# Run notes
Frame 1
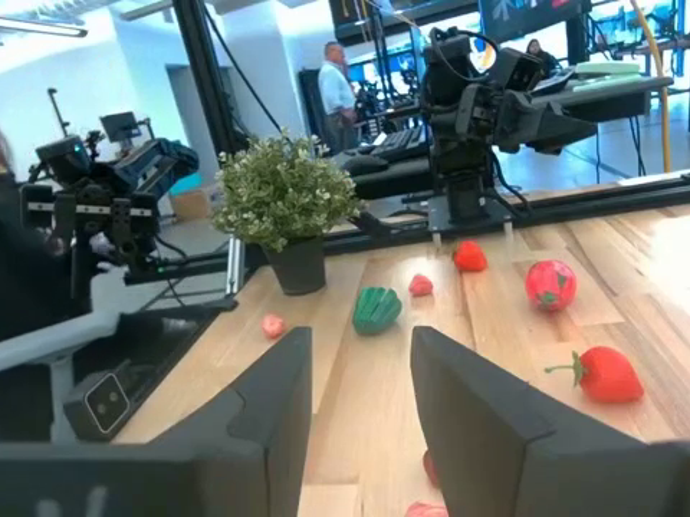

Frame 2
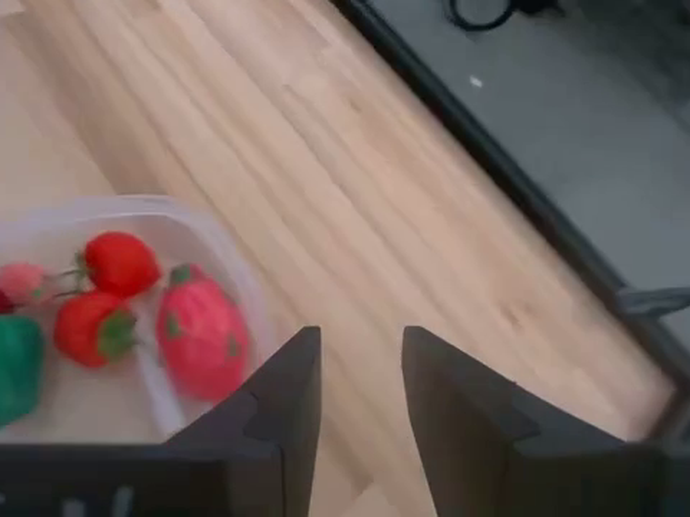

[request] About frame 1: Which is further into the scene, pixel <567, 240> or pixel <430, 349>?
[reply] pixel <567, 240>
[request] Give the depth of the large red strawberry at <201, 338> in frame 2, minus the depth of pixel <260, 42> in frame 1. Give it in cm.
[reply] -441.3 centimeters
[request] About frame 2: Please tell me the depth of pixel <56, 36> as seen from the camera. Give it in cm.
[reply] ~34.4 centimeters
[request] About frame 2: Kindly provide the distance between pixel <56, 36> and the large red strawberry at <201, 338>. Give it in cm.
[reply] ~27.6 centimeters
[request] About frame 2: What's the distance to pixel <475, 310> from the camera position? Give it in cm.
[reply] ~36.0 centimeters
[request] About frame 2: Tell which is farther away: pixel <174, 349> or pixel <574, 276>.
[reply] pixel <574, 276>
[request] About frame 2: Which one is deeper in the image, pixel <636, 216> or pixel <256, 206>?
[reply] pixel <636, 216>
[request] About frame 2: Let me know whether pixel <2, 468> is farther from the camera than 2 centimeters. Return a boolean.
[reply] true
